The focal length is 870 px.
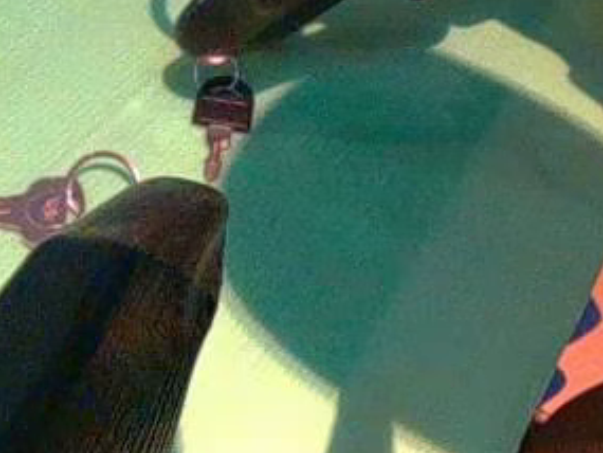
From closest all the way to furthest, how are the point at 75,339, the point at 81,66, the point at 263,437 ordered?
the point at 75,339, the point at 263,437, the point at 81,66

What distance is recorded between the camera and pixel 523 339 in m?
0.274

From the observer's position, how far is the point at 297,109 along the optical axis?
0.993ft

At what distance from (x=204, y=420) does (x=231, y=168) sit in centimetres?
8.3

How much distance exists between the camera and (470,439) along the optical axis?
25.4cm

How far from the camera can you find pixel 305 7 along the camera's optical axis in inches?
11.26

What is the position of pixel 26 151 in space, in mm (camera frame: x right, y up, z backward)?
(-83, 23, -276)

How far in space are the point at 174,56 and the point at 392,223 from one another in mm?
96

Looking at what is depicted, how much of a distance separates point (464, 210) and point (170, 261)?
0.224 metres

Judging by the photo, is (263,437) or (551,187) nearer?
(263,437)

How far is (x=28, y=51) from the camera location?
0.968 feet

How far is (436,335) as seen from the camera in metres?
0.270

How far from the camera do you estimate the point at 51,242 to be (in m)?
0.087

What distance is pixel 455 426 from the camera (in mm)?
255

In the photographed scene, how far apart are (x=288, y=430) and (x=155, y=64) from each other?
0.435 feet

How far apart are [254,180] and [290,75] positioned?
4.7 centimetres

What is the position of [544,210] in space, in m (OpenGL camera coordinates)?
(0.087, 0.005, -0.301)

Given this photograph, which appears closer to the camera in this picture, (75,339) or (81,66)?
(75,339)

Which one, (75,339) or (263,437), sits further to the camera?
(263,437)

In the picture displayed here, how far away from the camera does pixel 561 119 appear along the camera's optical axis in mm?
322

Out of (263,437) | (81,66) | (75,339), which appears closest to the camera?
(75,339)

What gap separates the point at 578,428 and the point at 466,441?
0.765 ft

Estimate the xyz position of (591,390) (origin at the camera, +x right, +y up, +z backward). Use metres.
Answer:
(0.161, -0.092, -0.471)
